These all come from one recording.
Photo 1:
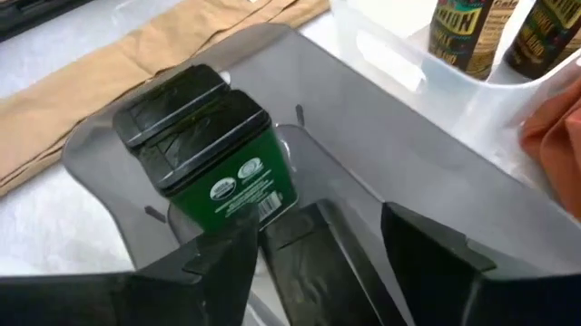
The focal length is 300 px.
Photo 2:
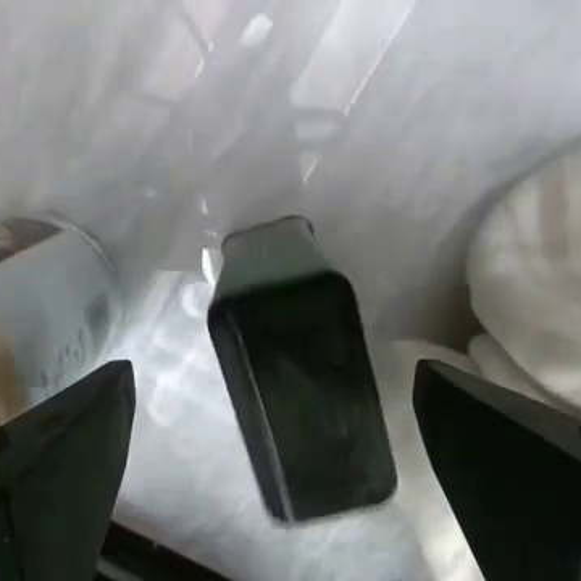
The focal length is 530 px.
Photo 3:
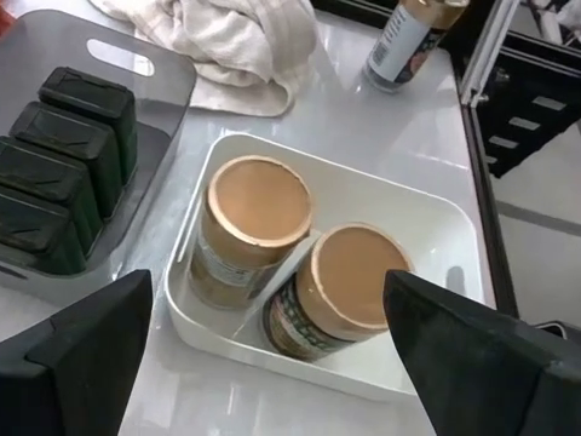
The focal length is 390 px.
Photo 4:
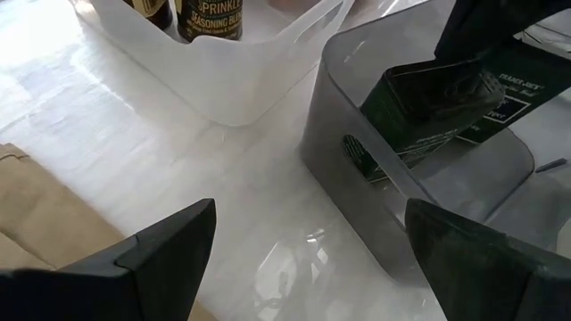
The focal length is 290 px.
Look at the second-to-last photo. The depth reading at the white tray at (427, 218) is 297 mm.
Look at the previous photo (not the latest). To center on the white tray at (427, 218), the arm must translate right.
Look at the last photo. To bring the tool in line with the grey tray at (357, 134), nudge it right.
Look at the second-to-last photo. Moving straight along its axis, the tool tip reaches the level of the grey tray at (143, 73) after 249 mm.
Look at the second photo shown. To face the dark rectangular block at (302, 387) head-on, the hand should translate 5 mm right and 2 mm down.
